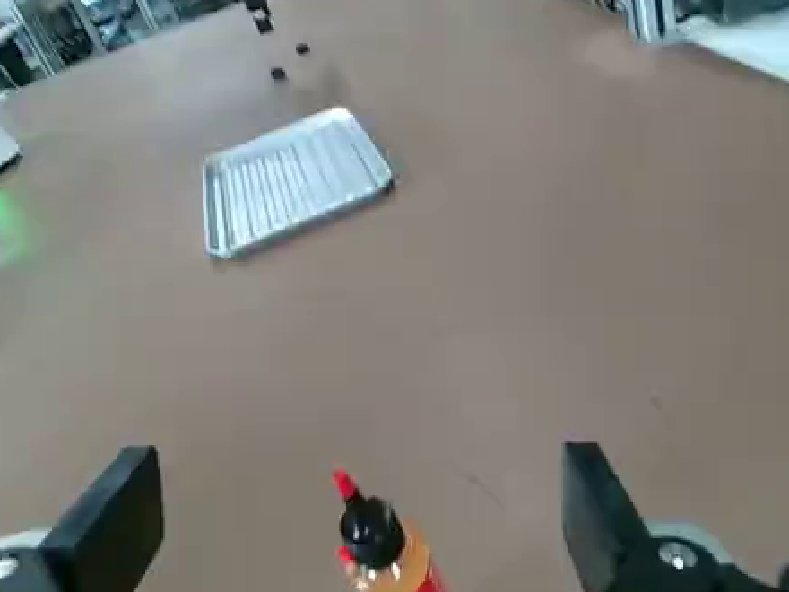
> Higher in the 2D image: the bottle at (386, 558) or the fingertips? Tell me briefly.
The fingertips are higher in the 2D image.
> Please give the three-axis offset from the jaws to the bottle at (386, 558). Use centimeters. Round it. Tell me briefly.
The fingertips need to go 0 cm to the right, 9 cm down and 10 cm forward.
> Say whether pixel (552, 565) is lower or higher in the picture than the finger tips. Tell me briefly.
Pixel (552, 565) is lower in the picture.
